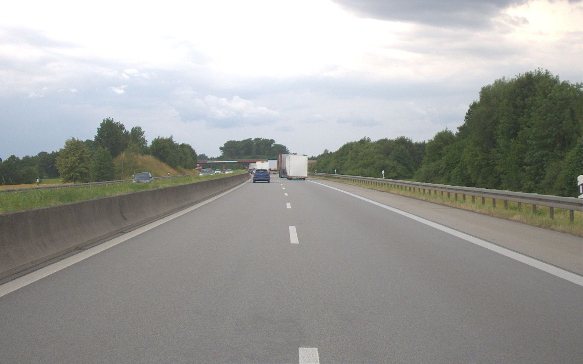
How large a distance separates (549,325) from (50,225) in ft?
31.3

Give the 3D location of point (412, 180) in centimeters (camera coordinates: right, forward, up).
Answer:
(715, 6075, -11)

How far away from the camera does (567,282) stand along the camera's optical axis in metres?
13.8

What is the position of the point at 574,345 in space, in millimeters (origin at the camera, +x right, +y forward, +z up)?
(2447, 8917, -1425)

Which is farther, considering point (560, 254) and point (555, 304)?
point (560, 254)

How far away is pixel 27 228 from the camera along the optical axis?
51.4 feet

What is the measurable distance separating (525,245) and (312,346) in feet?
38.8

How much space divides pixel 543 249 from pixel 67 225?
28.1ft

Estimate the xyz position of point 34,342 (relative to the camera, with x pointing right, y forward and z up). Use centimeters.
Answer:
(-221, 901, -142)

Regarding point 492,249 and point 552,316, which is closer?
point 552,316

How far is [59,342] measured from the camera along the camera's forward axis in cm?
893

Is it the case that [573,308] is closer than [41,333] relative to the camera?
No

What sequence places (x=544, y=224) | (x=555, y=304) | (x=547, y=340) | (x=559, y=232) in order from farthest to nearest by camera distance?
(x=544, y=224), (x=559, y=232), (x=555, y=304), (x=547, y=340)

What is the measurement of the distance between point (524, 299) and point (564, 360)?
3759 millimetres

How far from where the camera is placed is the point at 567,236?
22765 millimetres

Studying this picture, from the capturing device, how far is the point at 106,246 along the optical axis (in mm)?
19292

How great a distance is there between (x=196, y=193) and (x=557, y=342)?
3393 centimetres

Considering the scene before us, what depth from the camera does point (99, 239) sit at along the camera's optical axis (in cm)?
2010

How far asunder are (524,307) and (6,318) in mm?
5437

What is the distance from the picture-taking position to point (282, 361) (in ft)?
26.7

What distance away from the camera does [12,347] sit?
871 cm

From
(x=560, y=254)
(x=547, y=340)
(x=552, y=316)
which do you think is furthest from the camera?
(x=560, y=254)

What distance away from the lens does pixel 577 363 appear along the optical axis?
8021 mm
